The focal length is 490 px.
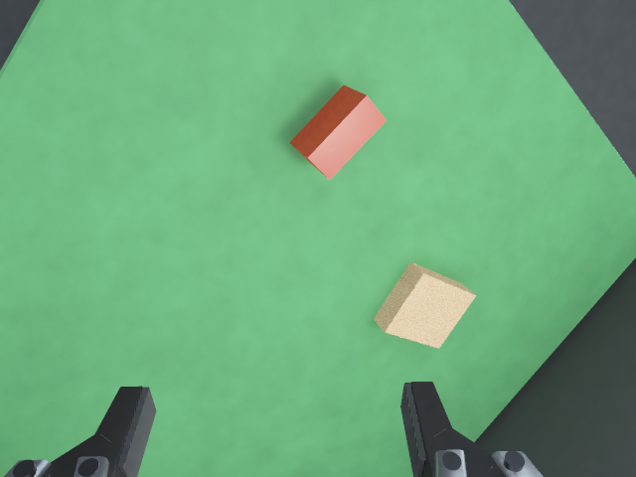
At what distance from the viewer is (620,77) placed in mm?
1632

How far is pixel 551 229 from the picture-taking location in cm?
56.1

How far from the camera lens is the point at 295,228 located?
1.396 feet

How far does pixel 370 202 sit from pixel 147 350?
0.236 metres

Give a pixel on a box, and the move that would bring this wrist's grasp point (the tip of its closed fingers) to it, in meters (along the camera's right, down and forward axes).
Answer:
(423,306), offset (0.120, 0.024, 0.358)

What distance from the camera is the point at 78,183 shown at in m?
0.339

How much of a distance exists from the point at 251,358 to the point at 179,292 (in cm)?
10.9

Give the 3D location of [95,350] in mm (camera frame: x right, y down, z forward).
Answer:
(-184, 93, 403)

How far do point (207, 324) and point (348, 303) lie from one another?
0.141 meters

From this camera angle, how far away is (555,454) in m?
0.638

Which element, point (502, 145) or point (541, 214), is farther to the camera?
point (541, 214)

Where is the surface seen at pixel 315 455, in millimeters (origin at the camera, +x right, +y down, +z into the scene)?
(-3, 259, 581)

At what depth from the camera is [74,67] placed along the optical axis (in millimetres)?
307

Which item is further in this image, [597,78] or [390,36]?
[597,78]

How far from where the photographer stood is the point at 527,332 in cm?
63.8

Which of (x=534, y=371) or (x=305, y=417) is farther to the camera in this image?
(x=534, y=371)

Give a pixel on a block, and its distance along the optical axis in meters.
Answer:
[338,130], 0.355 meters

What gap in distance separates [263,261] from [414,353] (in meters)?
0.240

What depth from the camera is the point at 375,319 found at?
511 mm
